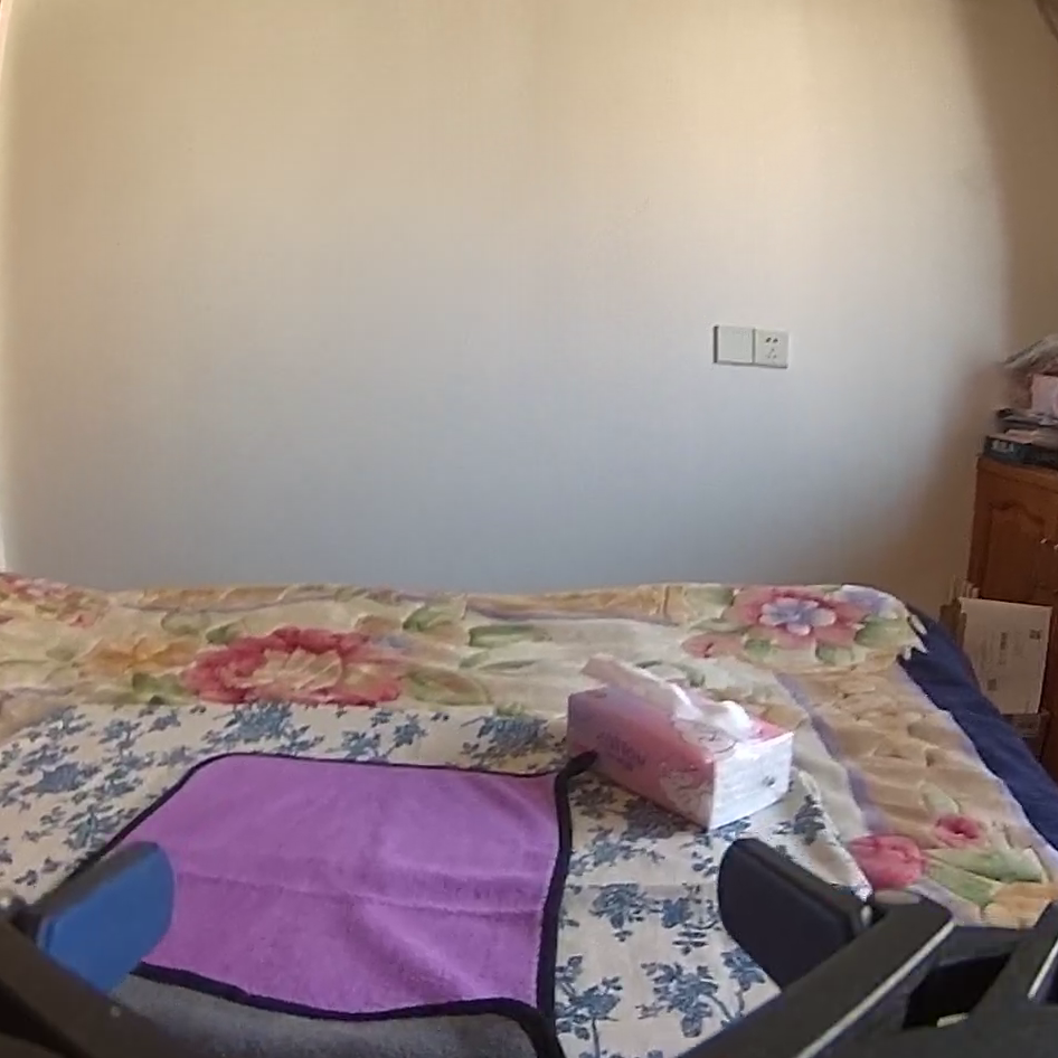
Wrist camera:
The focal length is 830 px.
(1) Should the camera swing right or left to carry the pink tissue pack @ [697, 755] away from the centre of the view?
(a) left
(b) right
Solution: a
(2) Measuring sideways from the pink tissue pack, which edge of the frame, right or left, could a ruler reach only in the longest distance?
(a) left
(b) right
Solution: a
